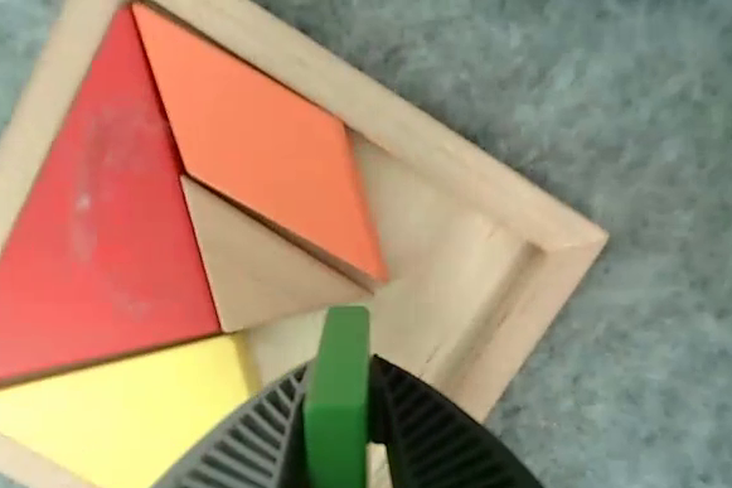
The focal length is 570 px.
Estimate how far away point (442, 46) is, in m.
0.118
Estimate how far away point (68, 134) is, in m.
0.118
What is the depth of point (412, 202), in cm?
11.9
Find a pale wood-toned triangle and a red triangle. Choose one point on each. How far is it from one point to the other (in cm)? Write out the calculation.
Pale wood-toned triangle: at (263, 278), depth ≈ 12.3 cm
Red triangle: at (98, 278), depth ≈ 12.6 cm
Difference across the image ≈ 3.6 cm
Depth difference = 12.6 − 12.3 = 0.3 cm
Distance = √(difference across the image² + depth difference²) = √(3.6² + 0.3²) = 3.6 cm
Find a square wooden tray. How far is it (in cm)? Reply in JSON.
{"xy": [488, 255], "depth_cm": 12.0}
